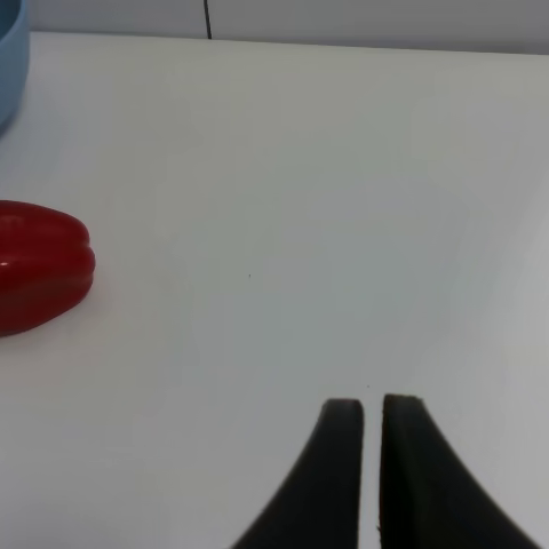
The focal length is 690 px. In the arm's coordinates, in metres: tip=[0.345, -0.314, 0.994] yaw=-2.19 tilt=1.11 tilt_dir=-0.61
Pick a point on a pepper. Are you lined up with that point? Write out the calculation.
Pepper: pixel (34, 269)
Spot straight below the gripper: below the image
Error right in the image: about -0.187 m
Error up in the image: about 0.206 m
Image right, in the arm's axes = (cos(yaw), sin(yaw)) = (cos(-2.19), sin(-2.19)) = (-0.580, -0.814)
Image up, in the arm's axes = (-sin(yaw), cos(yaw)) = (0.814, -0.580)
Move = error right * image right + error up * image up = -0.187 * (-0.580, -0.814) + 0.206 * (0.814, -0.580) = (0.276, 0.033) m
Target = tip + move = (0.345, -0.314) + (0.276, 0.033) = (0.621, -0.281) m
Distance to move = sqrt(0.276^2 + 0.033^2) = 0.278 m
Lined up (within 0.02 m)? 0.278 >= 0.02, so no
